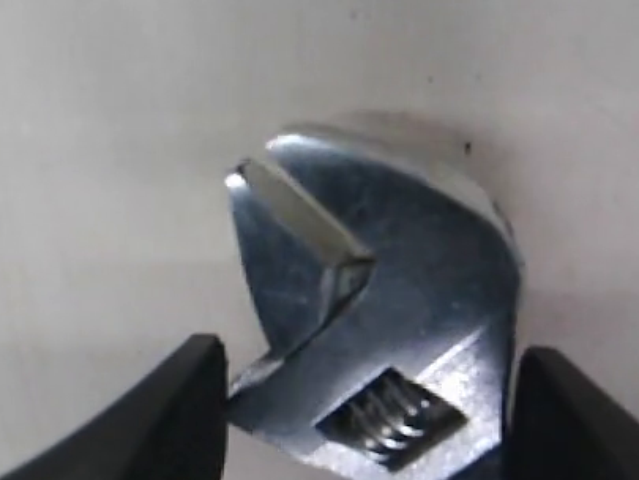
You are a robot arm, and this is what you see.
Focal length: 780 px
z offset pixel (161, 316) from pixel (553, 177)	2.4 centimetres
pixel (156, 387) or pixel (218, 176) farther away	pixel (218, 176)
the wrench @ (384, 285) depth (from camera)	10.7 centimetres
pixel (100, 150) z-depth	13.4 centimetres
distance from camera to pixel (497, 433)	11.1 centimetres
pixel (369, 430) camera range	11.5 centimetres
d(pixel (553, 177), the wrench @ (384, 285))	3.6 centimetres
